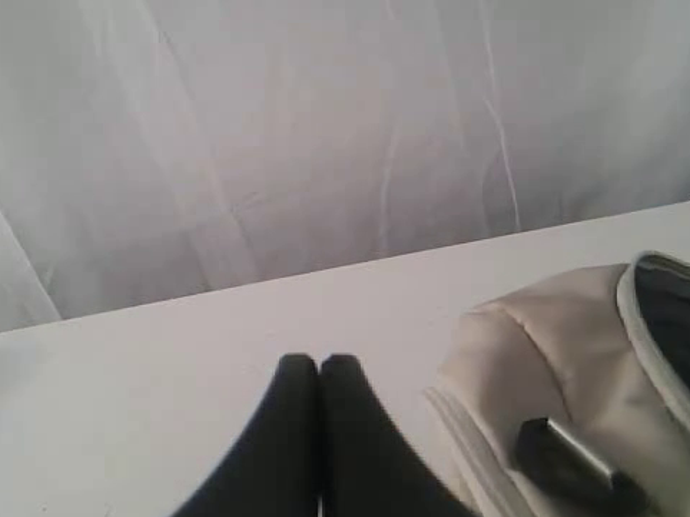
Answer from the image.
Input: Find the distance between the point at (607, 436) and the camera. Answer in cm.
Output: About 26.6 cm
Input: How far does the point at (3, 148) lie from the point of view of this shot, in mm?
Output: About 781 mm
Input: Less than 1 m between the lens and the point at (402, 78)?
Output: Yes
